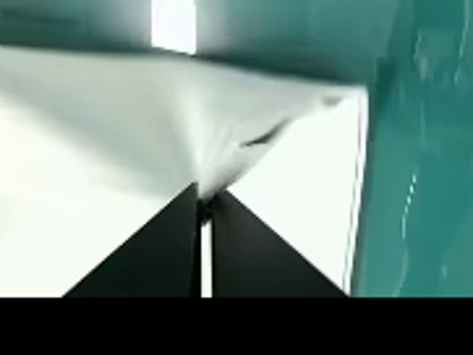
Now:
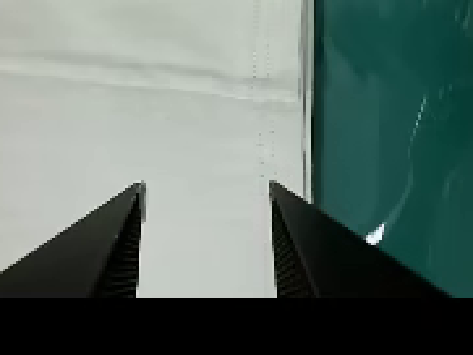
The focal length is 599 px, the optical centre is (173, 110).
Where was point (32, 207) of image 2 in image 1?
out of view
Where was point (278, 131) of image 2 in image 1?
out of view
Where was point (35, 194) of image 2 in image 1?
out of view
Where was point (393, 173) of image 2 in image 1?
out of view
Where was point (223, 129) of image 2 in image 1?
out of view
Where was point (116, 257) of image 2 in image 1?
on the gripper
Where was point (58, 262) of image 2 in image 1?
on the gripper
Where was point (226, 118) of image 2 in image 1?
out of view
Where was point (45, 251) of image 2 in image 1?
on the gripper
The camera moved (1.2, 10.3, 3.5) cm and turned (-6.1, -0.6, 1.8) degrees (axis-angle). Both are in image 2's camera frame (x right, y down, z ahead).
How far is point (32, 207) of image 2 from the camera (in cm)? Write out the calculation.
Same point in image 1: out of view, so can't triangulate
Depth by eye ≈ 36.3 cm
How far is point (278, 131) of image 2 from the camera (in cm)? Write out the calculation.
Same point in image 1: out of view, so can't triangulate
Depth by eye ≈ 29.2 cm
